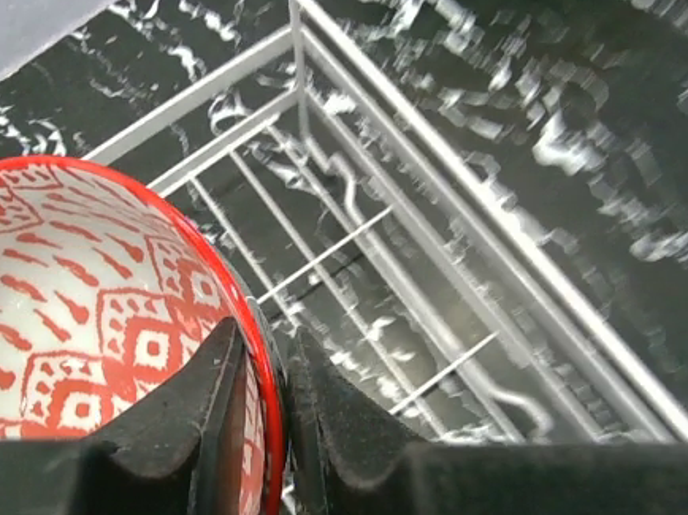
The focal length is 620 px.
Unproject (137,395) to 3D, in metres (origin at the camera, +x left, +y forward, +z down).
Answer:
(0.059, 0.172, 0.039)

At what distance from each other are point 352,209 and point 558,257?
123 mm

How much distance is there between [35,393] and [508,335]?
0.265 meters

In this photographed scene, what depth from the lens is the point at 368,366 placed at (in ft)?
1.168

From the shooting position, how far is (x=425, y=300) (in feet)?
1.207

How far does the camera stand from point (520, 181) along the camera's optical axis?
0.393 meters

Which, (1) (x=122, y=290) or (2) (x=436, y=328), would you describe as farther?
(2) (x=436, y=328)

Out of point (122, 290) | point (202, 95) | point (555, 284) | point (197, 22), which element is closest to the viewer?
point (122, 290)

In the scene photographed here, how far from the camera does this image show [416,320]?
365 millimetres

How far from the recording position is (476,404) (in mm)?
350

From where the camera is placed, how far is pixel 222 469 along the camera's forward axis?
0.089 meters

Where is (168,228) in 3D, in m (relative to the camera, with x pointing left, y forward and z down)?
(0.040, 0.139, -0.007)

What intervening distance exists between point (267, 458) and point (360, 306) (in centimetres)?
24.7

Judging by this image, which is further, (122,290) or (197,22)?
(197,22)

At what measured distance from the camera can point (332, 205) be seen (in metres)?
0.387

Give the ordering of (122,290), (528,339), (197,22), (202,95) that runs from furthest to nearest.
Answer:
(197,22), (528,339), (202,95), (122,290)

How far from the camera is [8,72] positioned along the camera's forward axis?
1.381 feet

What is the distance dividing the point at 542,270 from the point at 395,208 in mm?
168

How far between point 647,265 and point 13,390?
13.44 inches

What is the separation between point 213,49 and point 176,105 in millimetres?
155

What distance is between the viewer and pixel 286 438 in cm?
12.2

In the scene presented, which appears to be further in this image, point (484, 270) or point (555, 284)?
point (484, 270)

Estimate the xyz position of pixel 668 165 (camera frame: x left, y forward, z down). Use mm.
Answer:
(-195, 397, -55)
